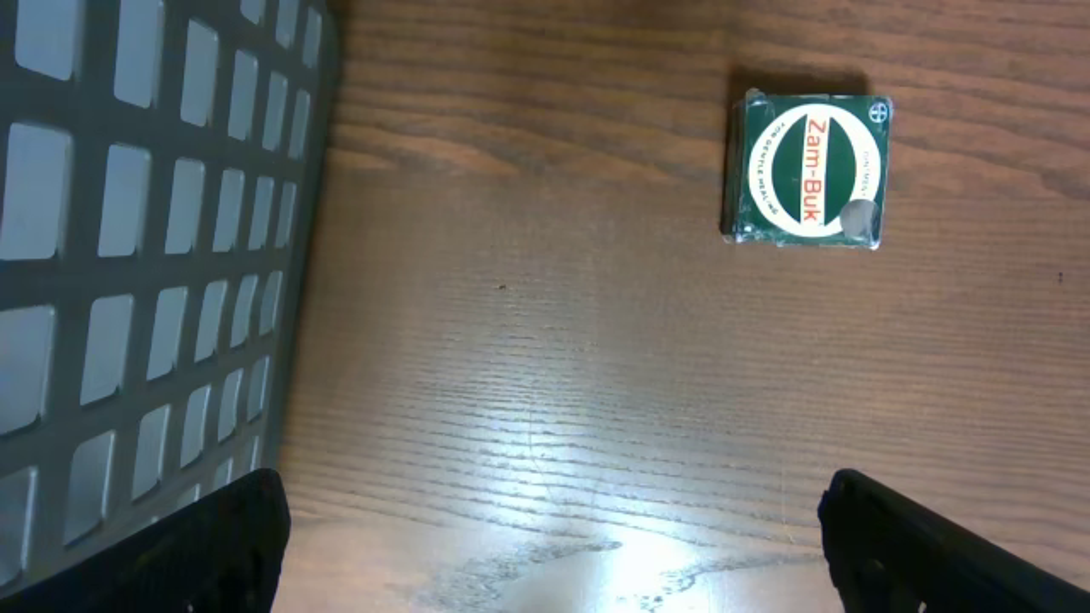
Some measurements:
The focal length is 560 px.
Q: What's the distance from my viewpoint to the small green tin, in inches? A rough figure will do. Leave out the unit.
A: 9
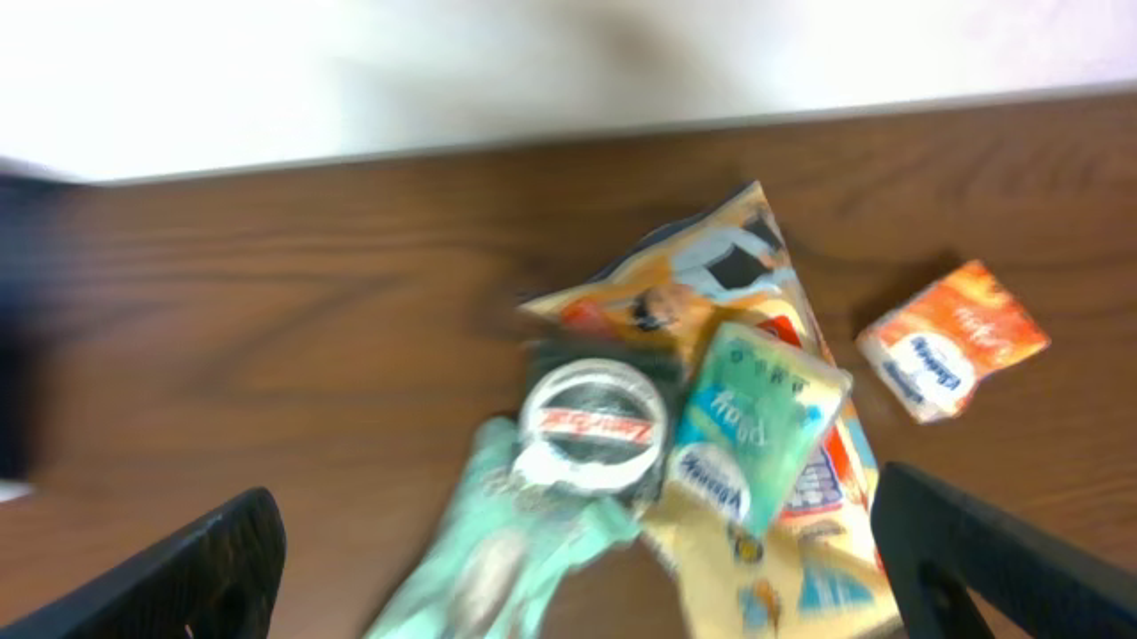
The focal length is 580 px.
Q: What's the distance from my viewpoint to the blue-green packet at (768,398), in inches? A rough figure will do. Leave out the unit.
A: 8
